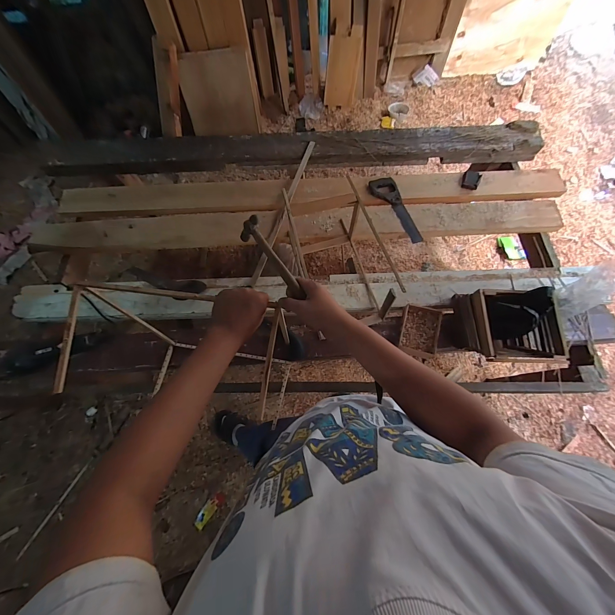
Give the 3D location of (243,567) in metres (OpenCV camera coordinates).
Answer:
(-0.041, 0.167, 0.180)

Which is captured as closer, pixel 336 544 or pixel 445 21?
pixel 336 544

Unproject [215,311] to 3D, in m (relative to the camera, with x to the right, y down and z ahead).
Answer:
(-0.167, 0.007, 0.510)

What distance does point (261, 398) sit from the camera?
4.732 feet

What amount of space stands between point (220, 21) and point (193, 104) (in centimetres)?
43.4

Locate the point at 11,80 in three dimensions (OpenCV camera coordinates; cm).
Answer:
(-181.2, -139.0, 171.9)

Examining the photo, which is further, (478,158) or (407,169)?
(407,169)

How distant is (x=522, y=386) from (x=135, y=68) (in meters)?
2.685

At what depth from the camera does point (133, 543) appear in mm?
281

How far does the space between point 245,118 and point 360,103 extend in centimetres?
80.5

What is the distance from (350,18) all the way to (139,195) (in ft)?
5.201

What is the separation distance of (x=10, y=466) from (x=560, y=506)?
2220 mm

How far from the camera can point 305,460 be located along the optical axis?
0.268 m

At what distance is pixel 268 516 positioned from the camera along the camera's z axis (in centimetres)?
21.4

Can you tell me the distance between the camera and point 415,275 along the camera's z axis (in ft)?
3.281

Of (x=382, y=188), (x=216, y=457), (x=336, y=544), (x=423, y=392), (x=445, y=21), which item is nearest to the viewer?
(x=336, y=544)

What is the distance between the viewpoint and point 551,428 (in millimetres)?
1378

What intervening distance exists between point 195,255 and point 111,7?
151.3 centimetres

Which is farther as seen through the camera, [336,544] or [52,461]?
[52,461]

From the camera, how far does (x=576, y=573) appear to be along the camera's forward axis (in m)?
0.147

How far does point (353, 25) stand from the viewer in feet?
5.363

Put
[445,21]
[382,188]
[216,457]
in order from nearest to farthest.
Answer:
[382,188], [216,457], [445,21]

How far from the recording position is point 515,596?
140mm
